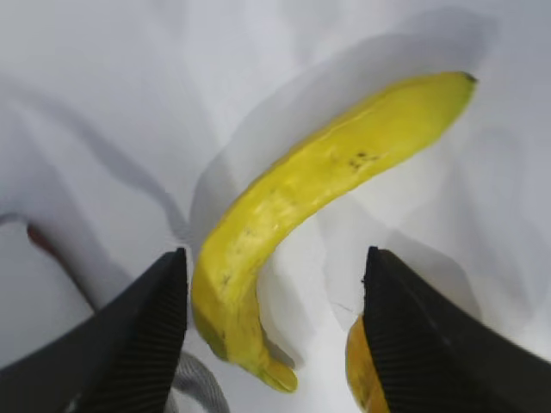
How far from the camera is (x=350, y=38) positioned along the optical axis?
204mm

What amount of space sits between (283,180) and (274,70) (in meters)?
0.065

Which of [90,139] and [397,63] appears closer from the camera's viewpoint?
[397,63]

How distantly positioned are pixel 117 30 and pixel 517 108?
21.4 cm

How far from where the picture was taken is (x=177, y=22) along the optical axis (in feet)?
0.759

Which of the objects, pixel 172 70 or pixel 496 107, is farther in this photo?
pixel 172 70

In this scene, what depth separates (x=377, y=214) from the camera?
22.2cm

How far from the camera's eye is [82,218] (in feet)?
0.961

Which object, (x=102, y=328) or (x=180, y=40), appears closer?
(x=102, y=328)

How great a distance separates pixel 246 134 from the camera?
23.5cm

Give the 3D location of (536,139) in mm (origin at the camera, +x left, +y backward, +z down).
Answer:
(-115, -189, -23)

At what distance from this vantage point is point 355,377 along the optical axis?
19.2 centimetres

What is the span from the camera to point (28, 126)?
288 millimetres

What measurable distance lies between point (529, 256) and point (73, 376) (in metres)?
0.205

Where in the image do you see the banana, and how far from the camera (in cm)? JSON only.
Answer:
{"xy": [319, 181], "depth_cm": 18.8}

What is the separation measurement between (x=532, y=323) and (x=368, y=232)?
9.0 cm

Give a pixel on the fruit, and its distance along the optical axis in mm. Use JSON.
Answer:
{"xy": [358, 369], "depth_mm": 192}

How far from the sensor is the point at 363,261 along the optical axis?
0.232 metres

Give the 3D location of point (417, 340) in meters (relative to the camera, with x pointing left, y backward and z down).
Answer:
(-0.027, -0.083, 0.029)
